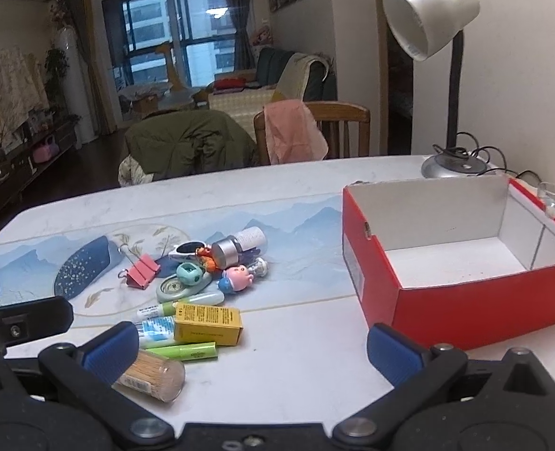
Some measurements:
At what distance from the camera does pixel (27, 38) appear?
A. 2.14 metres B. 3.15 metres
B

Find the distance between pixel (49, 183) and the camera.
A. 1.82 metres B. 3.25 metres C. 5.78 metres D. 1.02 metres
B

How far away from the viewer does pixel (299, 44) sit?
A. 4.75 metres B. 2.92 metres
B

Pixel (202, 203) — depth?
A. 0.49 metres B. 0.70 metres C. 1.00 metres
B

